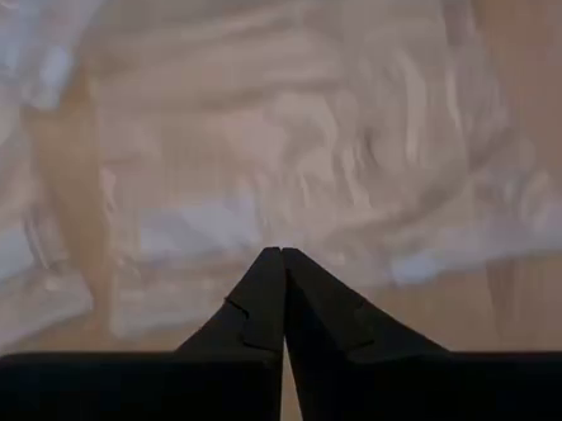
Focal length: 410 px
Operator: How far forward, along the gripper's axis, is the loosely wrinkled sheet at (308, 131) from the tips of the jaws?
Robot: I'd say 2.6 inches.
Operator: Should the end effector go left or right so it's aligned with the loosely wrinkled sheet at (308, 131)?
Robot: That's right.
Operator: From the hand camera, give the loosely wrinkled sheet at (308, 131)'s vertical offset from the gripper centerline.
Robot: Roughly 0.9 inches up.
